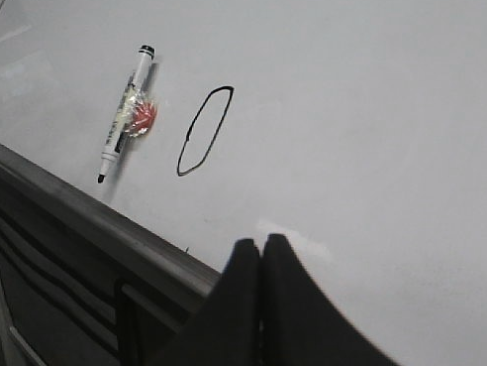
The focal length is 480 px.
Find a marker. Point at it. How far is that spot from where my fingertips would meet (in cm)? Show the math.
Where the fingertips would meet: at (266, 273), depth: about 11.7 cm
Marker: at (117, 136), depth: about 44.4 cm
Ahead = object depth - fingertip depth = 44.4 - 11.7 = 32.7 cm
Right of the fingertips: about -13.4 cm
Down from the fingertips: about -3.6 cm
Straight-line distance = sqrt(ahead^2 + right^2 + down^2) = sqrt(32.7^2 + (-13.4)^2 + (-3.6)^2) = 35.5 cm
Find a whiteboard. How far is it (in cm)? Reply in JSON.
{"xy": [394, 52], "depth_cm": 33.2}
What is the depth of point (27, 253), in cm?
71.3
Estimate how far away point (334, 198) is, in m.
0.320
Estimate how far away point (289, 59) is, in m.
0.384
